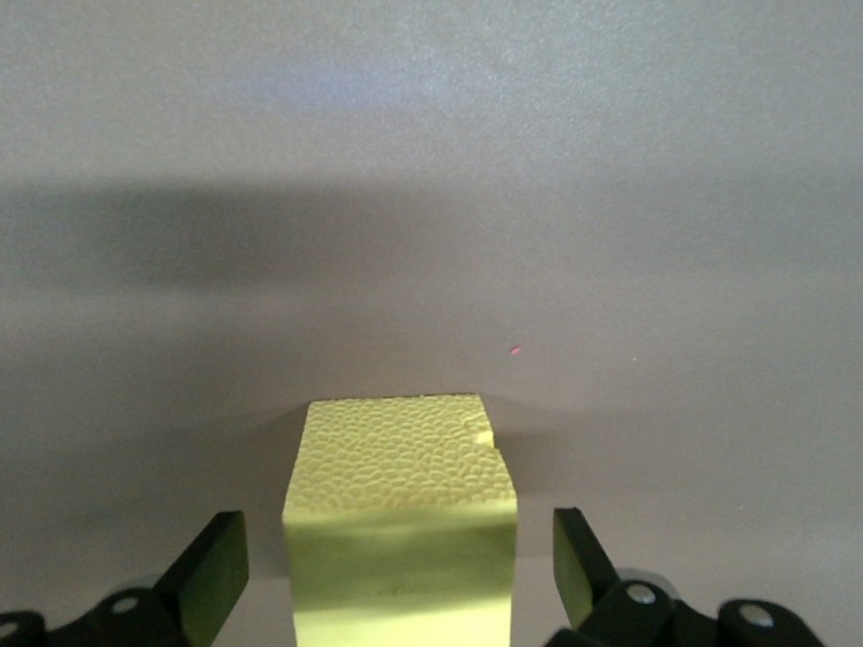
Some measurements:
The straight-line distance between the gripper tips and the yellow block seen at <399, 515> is 0.043 m.
